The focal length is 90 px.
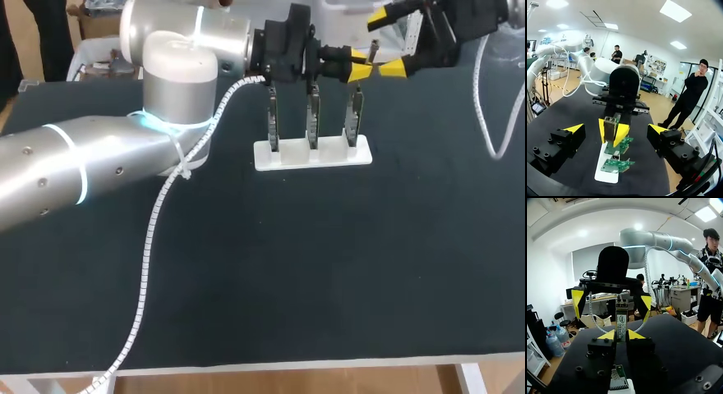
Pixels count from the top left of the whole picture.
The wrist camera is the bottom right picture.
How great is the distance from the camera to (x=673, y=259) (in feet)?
9.592

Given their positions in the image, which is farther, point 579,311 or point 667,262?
point 667,262

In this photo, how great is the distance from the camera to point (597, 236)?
6.765 feet

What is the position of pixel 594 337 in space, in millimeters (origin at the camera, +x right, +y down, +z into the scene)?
(-178, 246, 451)

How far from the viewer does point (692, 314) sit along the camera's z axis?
55.67 inches

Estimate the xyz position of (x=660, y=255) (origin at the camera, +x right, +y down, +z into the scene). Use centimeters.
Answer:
(141.4, -159.3, 290.1)

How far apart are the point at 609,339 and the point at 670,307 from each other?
1.763 meters

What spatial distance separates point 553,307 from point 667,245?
2.588 m

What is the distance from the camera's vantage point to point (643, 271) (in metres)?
2.905

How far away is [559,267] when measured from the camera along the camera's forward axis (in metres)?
2.130

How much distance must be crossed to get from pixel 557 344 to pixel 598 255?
2815 millimetres

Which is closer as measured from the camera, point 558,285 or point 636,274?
point 558,285

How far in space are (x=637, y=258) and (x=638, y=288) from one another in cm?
16.7

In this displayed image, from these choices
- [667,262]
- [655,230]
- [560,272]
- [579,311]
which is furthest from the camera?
[667,262]

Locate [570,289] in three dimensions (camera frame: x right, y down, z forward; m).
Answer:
(-1.793, -0.219, 2.427)

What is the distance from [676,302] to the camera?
1721 mm

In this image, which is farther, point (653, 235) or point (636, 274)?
point (636, 274)

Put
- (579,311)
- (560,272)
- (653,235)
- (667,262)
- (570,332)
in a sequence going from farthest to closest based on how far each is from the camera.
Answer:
(667,262) → (560,272) → (570,332) → (653,235) → (579,311)

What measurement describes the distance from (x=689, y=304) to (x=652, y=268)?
6.251ft

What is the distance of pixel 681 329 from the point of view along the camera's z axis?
37.3 cm

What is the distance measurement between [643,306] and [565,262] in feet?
11.575

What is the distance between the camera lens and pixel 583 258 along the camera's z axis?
259.3cm

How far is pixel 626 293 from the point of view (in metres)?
2.491
